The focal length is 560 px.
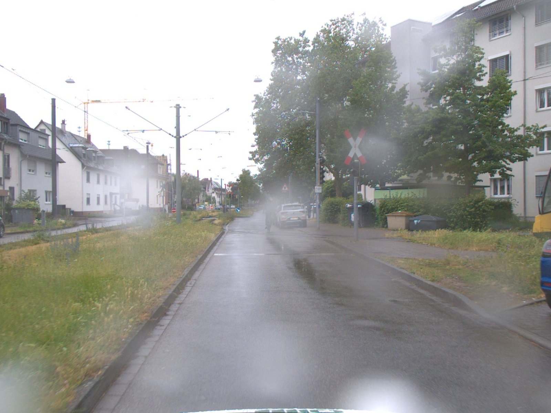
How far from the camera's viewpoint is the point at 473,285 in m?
10.2

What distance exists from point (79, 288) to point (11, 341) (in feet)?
8.88

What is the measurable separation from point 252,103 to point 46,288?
5569 cm

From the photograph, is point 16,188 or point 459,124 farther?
point 16,188

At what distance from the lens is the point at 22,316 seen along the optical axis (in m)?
5.71

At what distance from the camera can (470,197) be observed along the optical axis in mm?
26762

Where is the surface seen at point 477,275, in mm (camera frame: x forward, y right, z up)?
(11047, 3994, -1308)

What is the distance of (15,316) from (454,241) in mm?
14029

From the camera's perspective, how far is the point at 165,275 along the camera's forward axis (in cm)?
1072

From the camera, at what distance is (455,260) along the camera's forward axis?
13.2 metres

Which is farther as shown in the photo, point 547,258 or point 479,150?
point 479,150

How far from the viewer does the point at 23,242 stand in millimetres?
21697

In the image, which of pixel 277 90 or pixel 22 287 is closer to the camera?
pixel 22 287

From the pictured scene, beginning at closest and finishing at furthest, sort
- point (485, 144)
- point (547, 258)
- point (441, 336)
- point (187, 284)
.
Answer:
point (441, 336)
point (547, 258)
point (187, 284)
point (485, 144)

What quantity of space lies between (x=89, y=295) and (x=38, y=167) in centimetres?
5291

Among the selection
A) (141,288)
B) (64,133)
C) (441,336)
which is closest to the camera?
(441,336)

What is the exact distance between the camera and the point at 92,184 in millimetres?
74041

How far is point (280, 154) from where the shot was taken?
205ft

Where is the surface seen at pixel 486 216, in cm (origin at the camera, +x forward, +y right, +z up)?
(3218, 1215, -55)

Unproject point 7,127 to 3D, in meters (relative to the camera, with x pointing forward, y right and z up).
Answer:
(49.45, -23.96, 6.73)

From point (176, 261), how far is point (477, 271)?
6372 mm

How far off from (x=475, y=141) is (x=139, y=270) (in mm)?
24503

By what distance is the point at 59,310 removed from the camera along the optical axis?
21.7 feet
